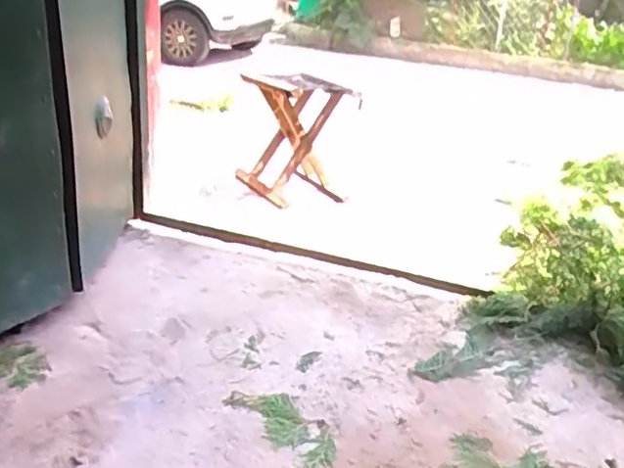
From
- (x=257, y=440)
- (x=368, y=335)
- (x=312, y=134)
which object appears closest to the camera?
(x=257, y=440)

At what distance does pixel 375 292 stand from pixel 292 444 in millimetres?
478

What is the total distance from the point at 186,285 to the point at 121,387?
0.315m

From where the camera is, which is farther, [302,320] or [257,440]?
[302,320]

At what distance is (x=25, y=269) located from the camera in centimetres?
114.0

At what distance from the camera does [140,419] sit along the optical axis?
3.452 ft

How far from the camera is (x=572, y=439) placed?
1055mm

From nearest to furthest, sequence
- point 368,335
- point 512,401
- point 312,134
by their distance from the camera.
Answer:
point 512,401, point 368,335, point 312,134

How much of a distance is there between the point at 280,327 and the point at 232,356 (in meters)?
0.140

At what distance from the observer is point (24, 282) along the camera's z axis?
3.790ft

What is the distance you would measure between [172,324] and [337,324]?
0.334 metres

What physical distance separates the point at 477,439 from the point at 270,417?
0.345 m

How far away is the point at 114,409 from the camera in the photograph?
1062mm

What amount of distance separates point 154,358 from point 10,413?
258 mm

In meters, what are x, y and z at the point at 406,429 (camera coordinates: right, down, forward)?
(0.157, 0.327, 1.063)

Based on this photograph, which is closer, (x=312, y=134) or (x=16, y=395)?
(x=16, y=395)

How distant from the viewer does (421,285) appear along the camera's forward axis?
1.482m

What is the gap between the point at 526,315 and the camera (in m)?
1.310

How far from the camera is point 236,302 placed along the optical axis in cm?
134.5

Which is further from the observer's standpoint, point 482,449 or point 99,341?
point 99,341

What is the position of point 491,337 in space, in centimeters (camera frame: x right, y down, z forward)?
(36.1, 20.8, 128.1)

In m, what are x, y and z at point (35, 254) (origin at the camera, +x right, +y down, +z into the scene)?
(-0.493, 0.036, 1.135)

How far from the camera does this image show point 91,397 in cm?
108.2
